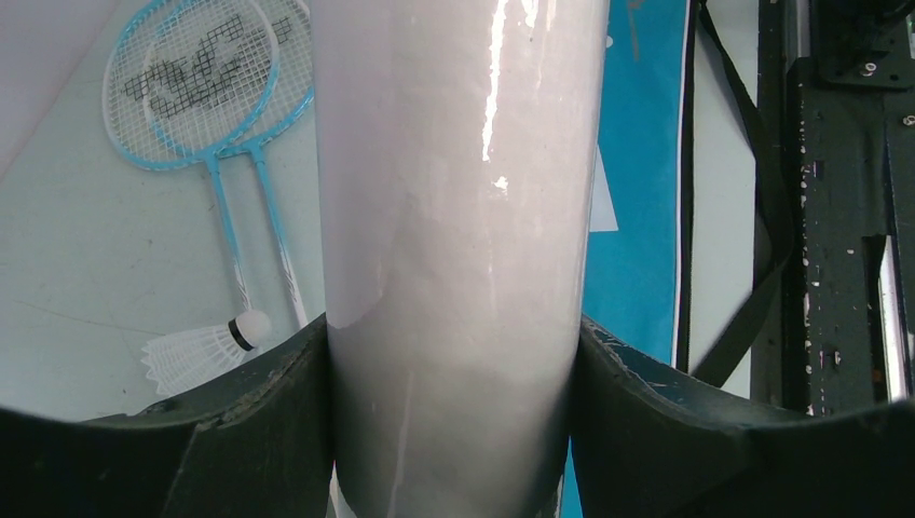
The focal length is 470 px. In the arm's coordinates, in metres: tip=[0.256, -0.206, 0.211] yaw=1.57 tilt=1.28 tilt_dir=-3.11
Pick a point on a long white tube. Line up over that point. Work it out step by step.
Long white tube: pixel (459, 81)
Where the gripper would land: (455, 315)
Error right in the image ≈ 0.013 m
Error up in the image ≈ 0.016 m
Image right, in the arm's axes = (cos(yaw), sin(yaw)) = (cos(1.57), sin(1.57)) = (0.001, 1.000)
Image up, in the arm's axes = (-sin(yaw), cos(yaw)) = (-1.000, 0.001)
Move = error right · image right + error up · image up = 0.013 · (0.001, 1.000) + 0.016 · (-1.000, 0.001) = (-0.016, 0.013) m
New position = tip + move = (0.256, -0.206) + (-0.016, 0.013) = (0.240, -0.193) m
Distance to move = √((-0.016)² + 0.013²) = 0.021 m
Lined up to begin with (within 0.02 m)? 0.021 ≥ 0.02, so no
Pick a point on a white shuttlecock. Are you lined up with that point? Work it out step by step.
White shuttlecock: pixel (189, 356)
Where the gripper would land: (455, 315)
Error right in the image ≈ -0.208 m
Error up in the image ≈ 0.022 m (measured parallel to the ground, though from here the point appears below the landing spot)
Image right, in the arm's axes = (cos(yaw), sin(yaw)) = (cos(1.57), sin(1.57)) = (0.001, 1.000)
Image up, in the arm's axes = (-sin(yaw), cos(yaw)) = (-1.000, 0.001)
Move = error right · image right + error up · image up = -0.208 · (0.001, 1.000) + 0.022 · (-1.000, 0.001) = (-0.022, -0.208) m
New position = tip + move = (0.256, -0.206) + (-0.022, -0.208) = (0.234, -0.414) m
Distance to move = √((-0.022)² + (-0.208)²) = 0.209 m
Lined up (within 0.02 m)? 0.209 ≥ 0.02, so no
